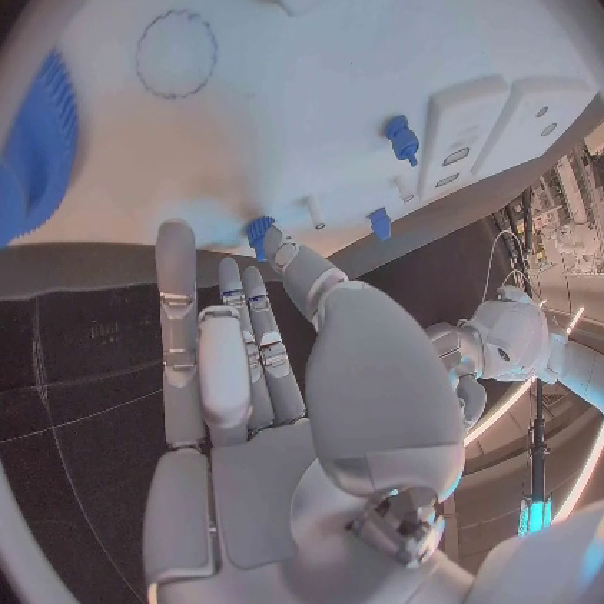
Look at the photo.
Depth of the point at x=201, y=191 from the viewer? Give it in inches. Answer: 3.3in.
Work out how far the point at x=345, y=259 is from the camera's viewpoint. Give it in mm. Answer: 354mm.
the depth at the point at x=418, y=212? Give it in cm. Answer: 23.1cm.
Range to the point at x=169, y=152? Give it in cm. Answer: 5.7cm.
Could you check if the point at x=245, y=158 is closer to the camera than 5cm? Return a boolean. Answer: False
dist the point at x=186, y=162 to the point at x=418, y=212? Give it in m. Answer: 0.275m.
